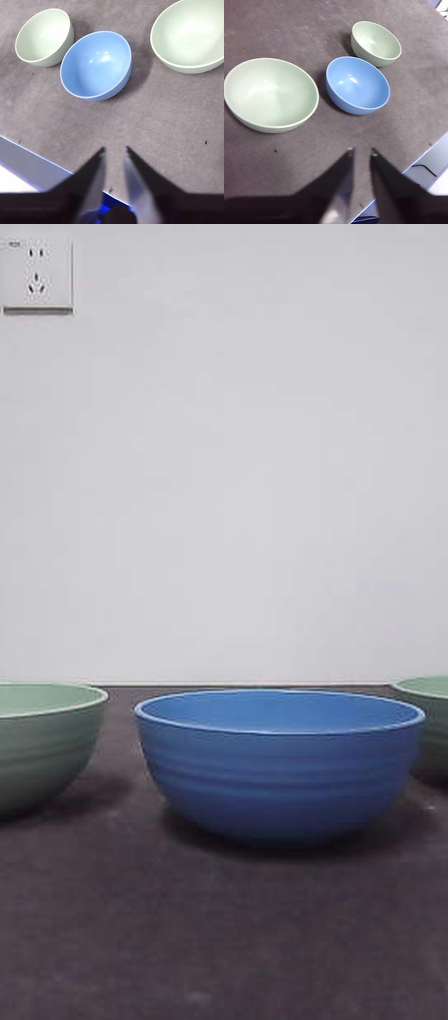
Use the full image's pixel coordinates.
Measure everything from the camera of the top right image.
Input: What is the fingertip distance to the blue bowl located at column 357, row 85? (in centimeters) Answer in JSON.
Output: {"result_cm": 35.7}
